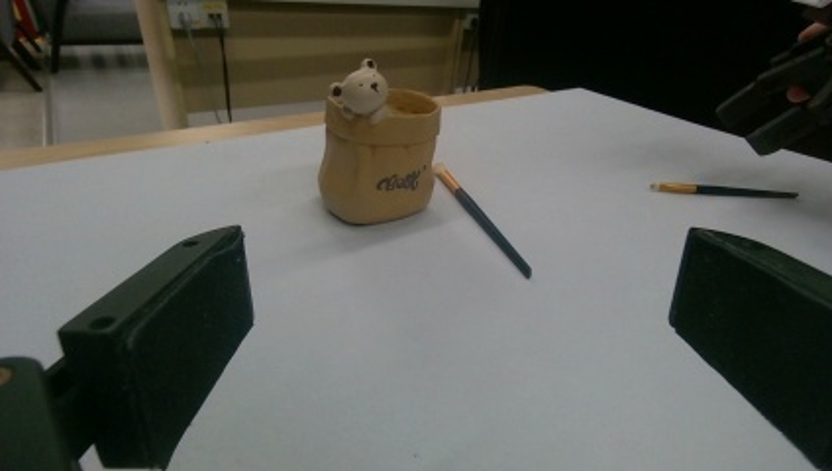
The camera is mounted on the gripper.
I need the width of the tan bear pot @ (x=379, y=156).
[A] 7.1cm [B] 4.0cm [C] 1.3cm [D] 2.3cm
A
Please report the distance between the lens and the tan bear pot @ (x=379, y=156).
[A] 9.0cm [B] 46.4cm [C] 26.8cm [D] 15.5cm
C
